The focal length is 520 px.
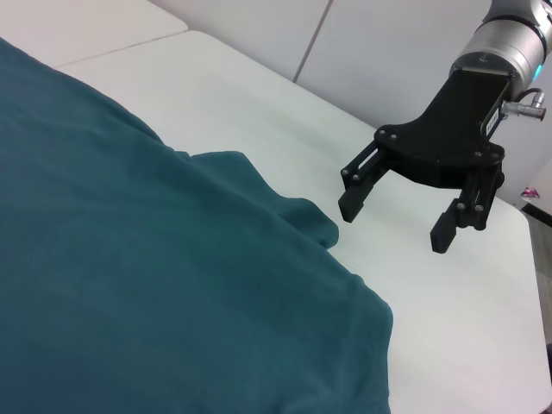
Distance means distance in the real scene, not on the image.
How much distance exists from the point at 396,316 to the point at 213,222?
181 millimetres

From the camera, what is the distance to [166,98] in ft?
2.018

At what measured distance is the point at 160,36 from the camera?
753mm

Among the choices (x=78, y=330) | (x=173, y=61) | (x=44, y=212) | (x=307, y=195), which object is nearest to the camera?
(x=78, y=330)

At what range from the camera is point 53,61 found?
1.893 ft

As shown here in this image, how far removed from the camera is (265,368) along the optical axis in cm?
36.1

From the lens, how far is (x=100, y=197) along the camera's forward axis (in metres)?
0.428

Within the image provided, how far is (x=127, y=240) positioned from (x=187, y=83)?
0.322m

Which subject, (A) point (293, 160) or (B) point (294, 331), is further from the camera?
(A) point (293, 160)

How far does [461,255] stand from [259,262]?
10.89 inches

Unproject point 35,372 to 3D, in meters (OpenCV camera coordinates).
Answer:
(-0.132, 0.091, 0.298)

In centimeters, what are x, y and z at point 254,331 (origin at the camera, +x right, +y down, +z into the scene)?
(-1.1, 8.9, 38.3)

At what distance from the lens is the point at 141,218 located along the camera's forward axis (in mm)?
430

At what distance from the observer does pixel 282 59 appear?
0.829 metres

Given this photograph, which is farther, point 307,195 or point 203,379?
point 307,195

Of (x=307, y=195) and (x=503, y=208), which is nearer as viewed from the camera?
(x=307, y=195)

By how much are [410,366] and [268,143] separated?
1.024ft

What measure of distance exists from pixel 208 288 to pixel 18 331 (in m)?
0.134

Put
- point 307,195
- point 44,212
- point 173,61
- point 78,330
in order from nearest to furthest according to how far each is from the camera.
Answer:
1. point 78,330
2. point 44,212
3. point 307,195
4. point 173,61

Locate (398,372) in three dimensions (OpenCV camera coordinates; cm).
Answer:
(10.0, 12.7, 41.3)

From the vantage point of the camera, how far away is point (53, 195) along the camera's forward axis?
0.409m

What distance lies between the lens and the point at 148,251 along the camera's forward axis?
1.333 ft

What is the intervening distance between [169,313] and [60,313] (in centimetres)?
7.1
